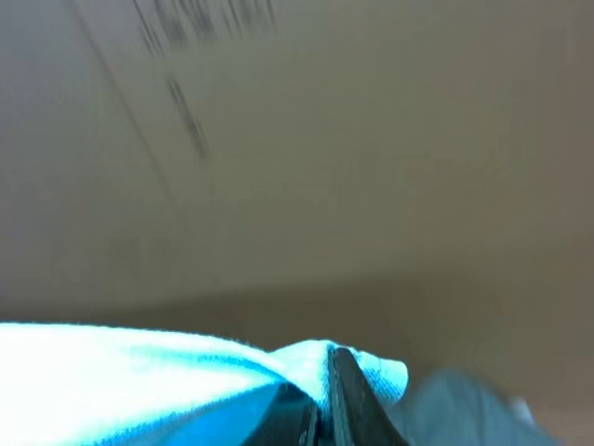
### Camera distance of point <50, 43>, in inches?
13.4 inches

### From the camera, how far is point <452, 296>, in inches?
19.4 inches

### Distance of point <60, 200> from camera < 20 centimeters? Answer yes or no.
no

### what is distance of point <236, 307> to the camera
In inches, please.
20.3 inches

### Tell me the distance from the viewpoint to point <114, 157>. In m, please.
0.397 meters

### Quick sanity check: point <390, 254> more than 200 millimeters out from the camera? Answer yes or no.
yes

